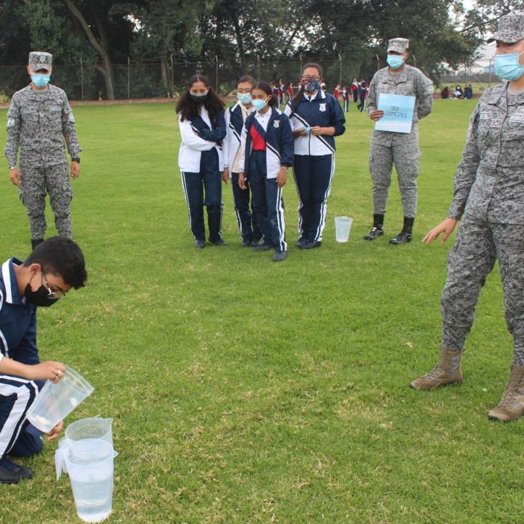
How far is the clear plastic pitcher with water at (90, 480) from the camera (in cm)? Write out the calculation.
Endpoints: (91, 438), (86, 522)
Real span ≈ 38.3 cm
Apparent span = √((91 - 86)² + (522 - 438)²) = 84 px
Focal length ≈ 660 px
Distance from the camera = focal length × real span / apparent span = 660 × 38.3 / 84 = 300.9 cm
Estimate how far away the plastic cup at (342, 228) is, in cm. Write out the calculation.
Endpoints: (343, 216), (343, 243)
Real span ≈ 31.3 cm
Apparent span = 243 - 216 = 27 px
Distance from the camera = focal length × real span / apparent span = 660 × 31.3 / 27 = 765.1 cm
